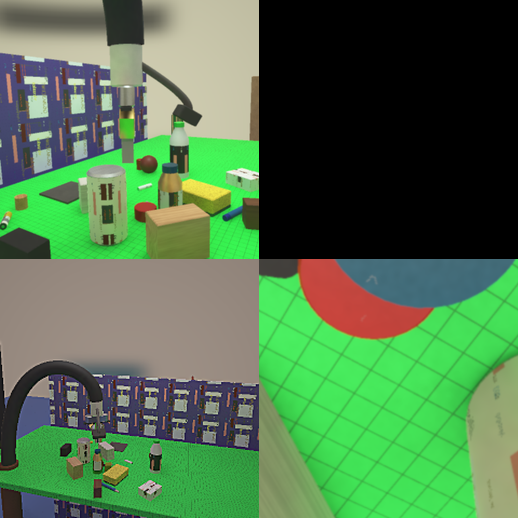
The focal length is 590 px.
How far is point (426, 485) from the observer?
0.259 m

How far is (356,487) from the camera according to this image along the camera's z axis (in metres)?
0.262

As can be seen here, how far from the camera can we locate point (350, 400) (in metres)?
0.236

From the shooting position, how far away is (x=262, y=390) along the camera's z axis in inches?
9.06

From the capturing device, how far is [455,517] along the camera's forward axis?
0.269 m

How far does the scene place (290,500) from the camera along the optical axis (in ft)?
0.753
